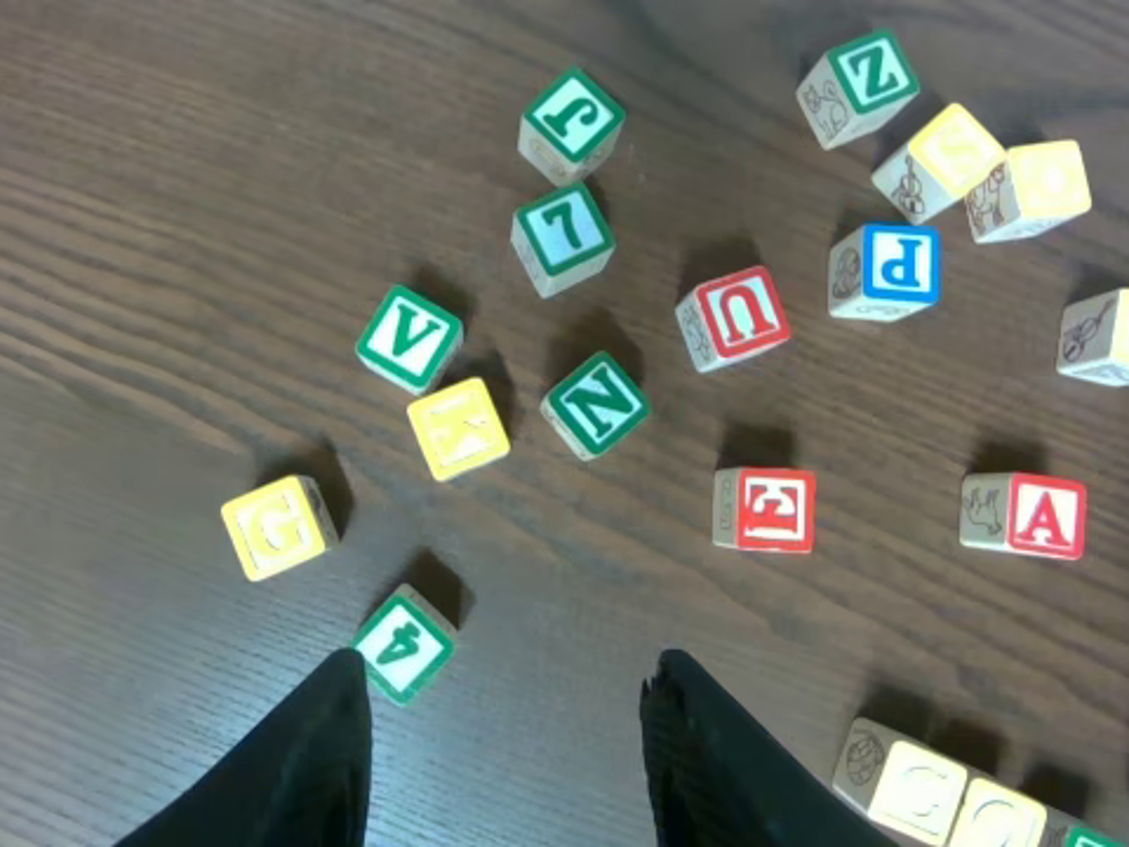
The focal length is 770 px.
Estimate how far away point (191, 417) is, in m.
0.31
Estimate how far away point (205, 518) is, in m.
0.30
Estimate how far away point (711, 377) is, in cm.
31.7
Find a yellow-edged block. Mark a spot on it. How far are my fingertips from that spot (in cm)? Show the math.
Where the fingertips would meet: pixel (493, 694), depth ≈ 9.5 cm
Yellow-edged block: pixel (457, 422), depth ≈ 28.1 cm
Forward = object depth − fingertip depth = 28.1 − 9.5 = 18.6 cm
Right of the fingertips ≈ -1.5 cm
Down from the fingertips ≈ -3.4 cm
Total distance = √(forward² + right² + down²) = √(18.6² + (-1.5)² + (-3.4)²) = 19.0 cm
